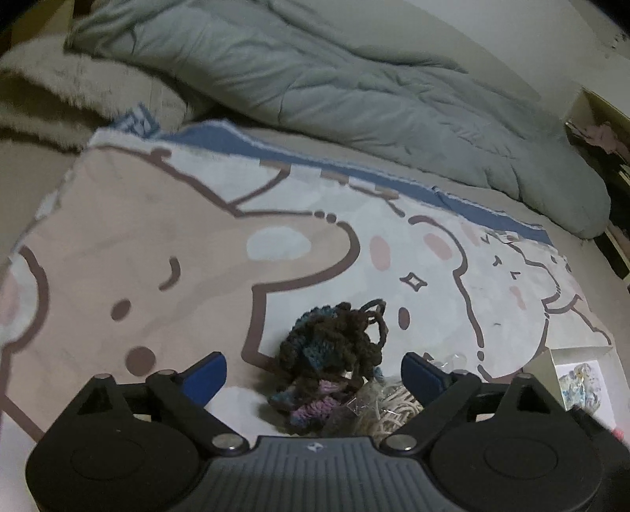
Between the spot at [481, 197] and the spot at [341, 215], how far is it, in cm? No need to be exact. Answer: 46 centimetres
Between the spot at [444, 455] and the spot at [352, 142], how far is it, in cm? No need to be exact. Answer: 56 centimetres
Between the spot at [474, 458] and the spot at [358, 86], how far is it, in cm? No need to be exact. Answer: 63 centimetres
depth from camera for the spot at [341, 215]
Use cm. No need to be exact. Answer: 34 centimetres
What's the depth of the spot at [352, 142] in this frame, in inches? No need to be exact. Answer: 20 inches
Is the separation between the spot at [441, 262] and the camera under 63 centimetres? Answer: yes
